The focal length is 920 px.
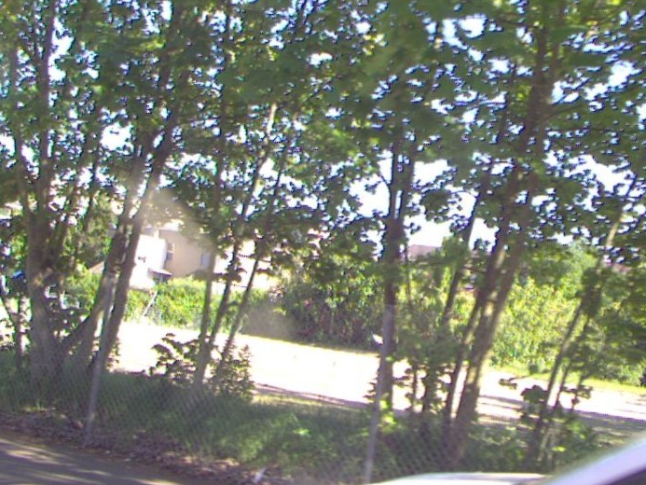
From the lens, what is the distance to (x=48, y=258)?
1053 centimetres

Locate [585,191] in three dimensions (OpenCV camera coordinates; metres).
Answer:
(2.94, -0.54, 10.23)

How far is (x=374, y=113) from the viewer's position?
6.59m

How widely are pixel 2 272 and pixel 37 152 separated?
1.94 metres

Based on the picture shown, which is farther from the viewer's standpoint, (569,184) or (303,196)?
(303,196)

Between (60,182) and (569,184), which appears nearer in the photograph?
(569,184)

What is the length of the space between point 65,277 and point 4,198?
1.07 metres

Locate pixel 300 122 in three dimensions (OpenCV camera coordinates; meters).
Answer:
(-0.24, -1.26, 10.46)

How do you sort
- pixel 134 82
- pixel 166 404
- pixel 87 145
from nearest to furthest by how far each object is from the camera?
pixel 134 82 < pixel 166 404 < pixel 87 145

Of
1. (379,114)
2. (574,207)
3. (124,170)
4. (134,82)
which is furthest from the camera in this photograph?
(124,170)

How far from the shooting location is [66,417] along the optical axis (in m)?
9.21

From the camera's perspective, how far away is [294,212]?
950cm

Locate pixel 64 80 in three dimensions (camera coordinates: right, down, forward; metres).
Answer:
(-2.89, -1.72, 10.78)

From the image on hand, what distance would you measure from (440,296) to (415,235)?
92 centimetres

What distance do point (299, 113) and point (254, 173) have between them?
9.84 ft

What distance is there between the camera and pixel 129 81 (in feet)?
25.7

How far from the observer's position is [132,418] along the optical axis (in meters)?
8.51

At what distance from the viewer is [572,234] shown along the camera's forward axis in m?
8.75

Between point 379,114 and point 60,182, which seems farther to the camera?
point 60,182

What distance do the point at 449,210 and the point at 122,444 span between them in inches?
183

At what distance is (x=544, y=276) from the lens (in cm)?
937

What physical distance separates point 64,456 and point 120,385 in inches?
98.4

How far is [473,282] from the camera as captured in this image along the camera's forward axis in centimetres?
938
